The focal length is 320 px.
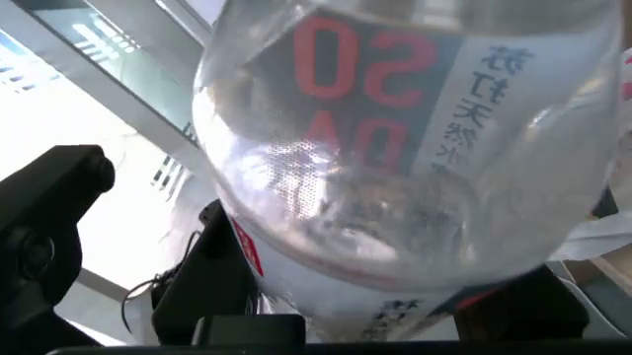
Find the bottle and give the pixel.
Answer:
(395, 148)

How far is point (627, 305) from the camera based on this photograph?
92.4cm
